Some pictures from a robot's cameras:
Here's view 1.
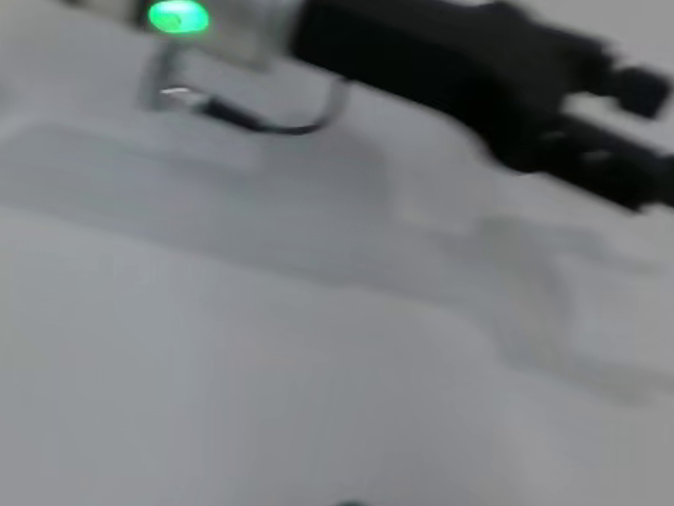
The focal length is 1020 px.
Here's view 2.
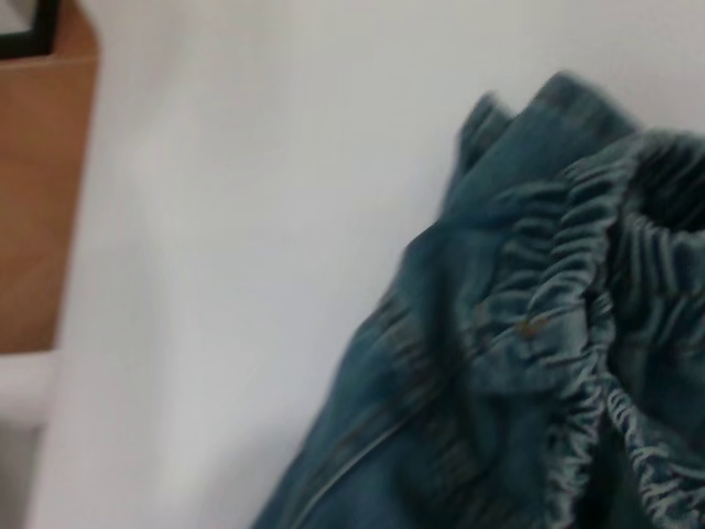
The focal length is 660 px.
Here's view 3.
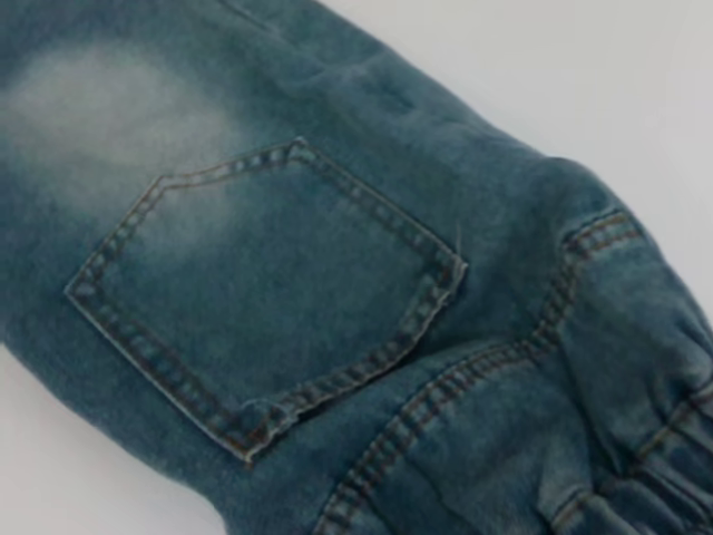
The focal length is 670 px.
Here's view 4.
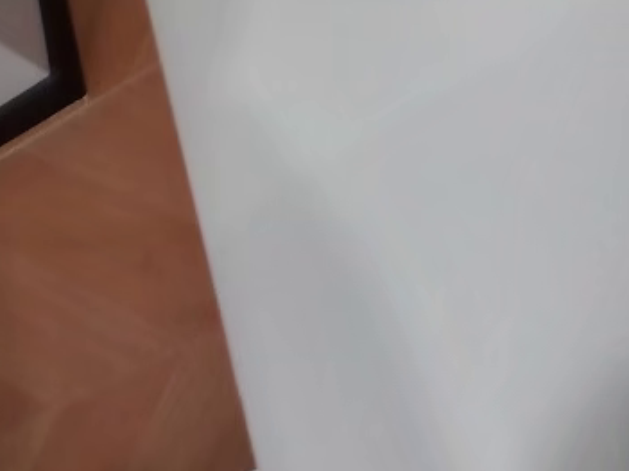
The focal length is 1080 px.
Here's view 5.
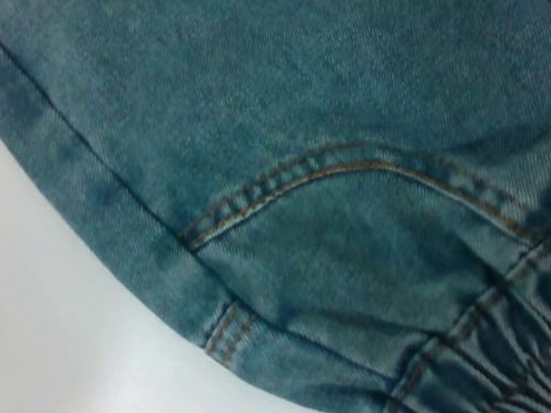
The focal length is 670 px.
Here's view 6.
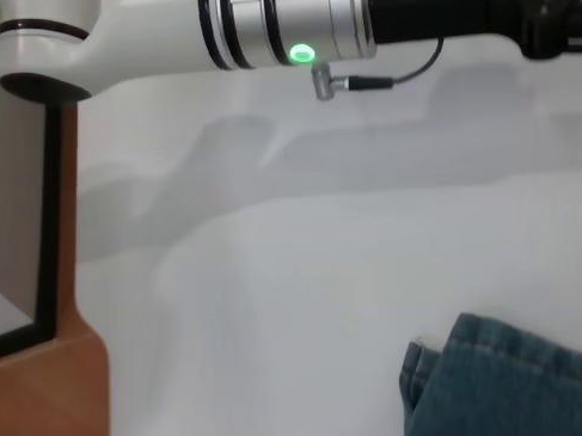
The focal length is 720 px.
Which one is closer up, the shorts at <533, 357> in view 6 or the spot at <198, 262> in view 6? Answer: shorts at <533, 357> in view 6
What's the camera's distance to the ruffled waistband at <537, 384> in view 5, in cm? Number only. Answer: 26.6
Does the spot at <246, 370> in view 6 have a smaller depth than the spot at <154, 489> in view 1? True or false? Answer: False.
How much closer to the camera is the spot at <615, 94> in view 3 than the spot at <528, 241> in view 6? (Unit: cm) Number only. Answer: 8.8
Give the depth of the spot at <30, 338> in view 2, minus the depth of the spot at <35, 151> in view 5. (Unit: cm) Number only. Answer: 68.5
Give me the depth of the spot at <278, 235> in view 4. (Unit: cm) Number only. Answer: 29.7
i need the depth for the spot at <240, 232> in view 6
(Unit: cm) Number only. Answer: 46.7
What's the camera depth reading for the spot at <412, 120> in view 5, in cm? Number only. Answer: 28.4
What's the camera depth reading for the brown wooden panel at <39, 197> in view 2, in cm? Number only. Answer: 108.4
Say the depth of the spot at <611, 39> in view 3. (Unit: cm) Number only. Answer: 31.8
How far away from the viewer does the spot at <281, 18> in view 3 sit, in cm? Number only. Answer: 34.2
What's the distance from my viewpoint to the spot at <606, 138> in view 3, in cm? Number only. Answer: 30.5
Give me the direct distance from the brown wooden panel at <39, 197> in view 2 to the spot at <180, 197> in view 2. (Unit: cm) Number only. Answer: 90.0
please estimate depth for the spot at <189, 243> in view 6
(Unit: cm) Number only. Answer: 47.4
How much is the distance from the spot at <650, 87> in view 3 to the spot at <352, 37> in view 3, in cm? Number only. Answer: 14.2
